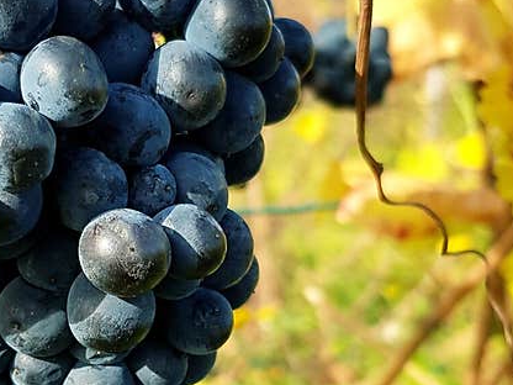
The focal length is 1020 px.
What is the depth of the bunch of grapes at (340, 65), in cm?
42.9
